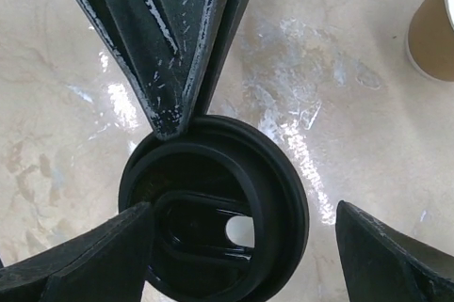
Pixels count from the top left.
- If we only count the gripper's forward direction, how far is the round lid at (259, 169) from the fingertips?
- I'd say 0.3 inches.
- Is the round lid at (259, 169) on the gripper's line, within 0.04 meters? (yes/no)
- Yes
